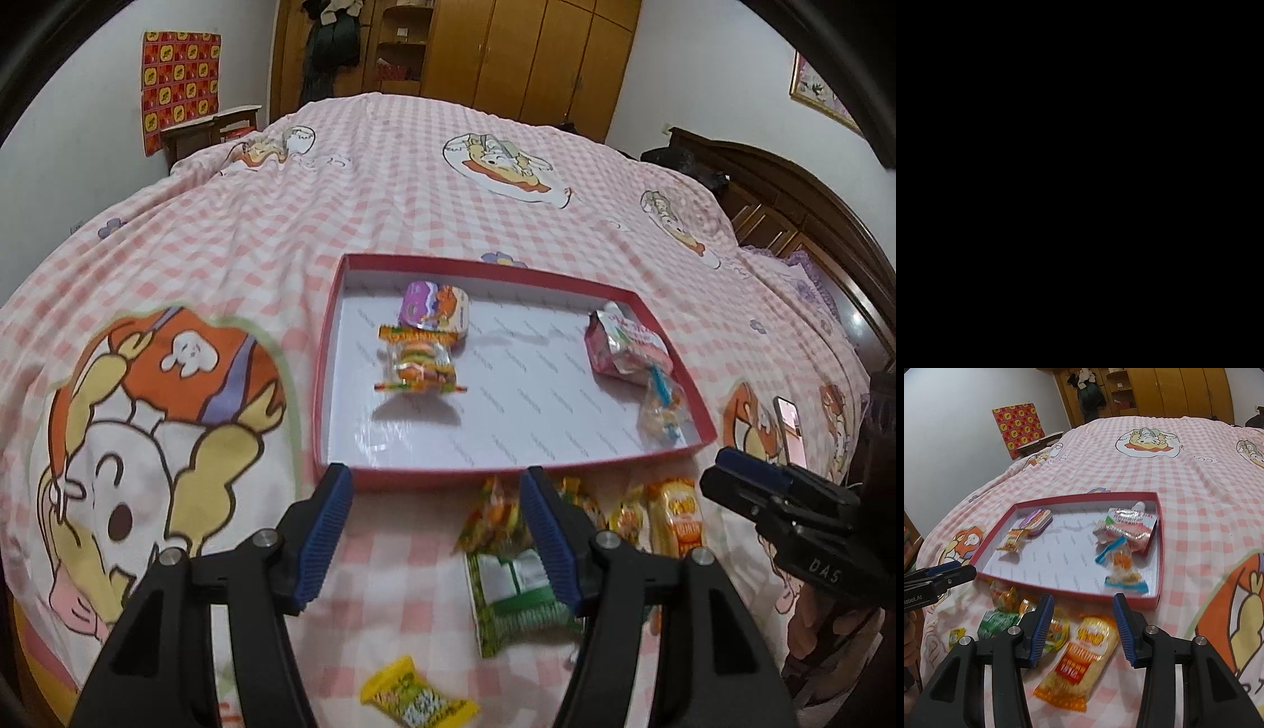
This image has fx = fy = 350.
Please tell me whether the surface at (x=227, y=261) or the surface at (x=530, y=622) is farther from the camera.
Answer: surface at (x=227, y=261)
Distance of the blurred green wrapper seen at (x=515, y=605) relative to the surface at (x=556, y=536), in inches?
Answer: 3.1
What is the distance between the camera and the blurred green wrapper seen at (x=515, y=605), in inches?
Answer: 5.0
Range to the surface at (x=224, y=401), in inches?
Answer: 6.9
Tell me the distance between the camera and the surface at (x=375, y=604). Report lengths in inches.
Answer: 5.4
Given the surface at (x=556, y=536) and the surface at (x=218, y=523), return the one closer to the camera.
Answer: surface at (x=556, y=536)
